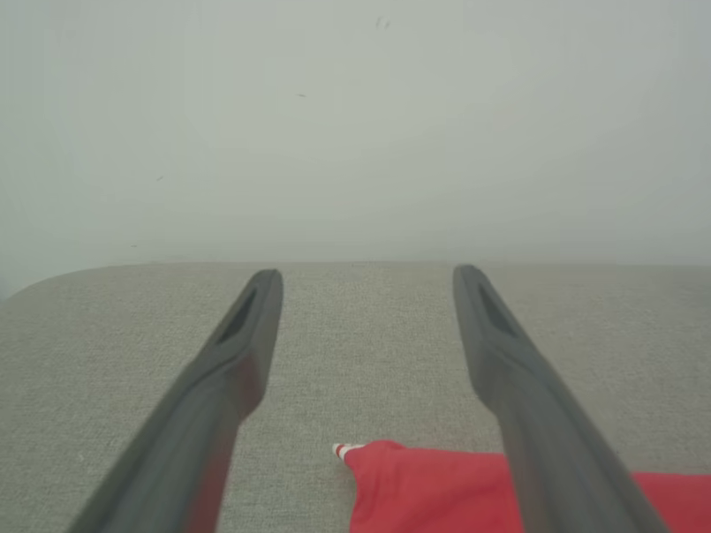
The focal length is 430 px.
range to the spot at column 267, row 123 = 23.4 inches
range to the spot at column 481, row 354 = 3.2 inches
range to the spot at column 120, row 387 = 12.9 inches
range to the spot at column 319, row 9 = 20.6 inches
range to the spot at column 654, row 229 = 25.6 inches
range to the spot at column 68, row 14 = 21.2 inches
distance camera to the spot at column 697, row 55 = 20.7 inches
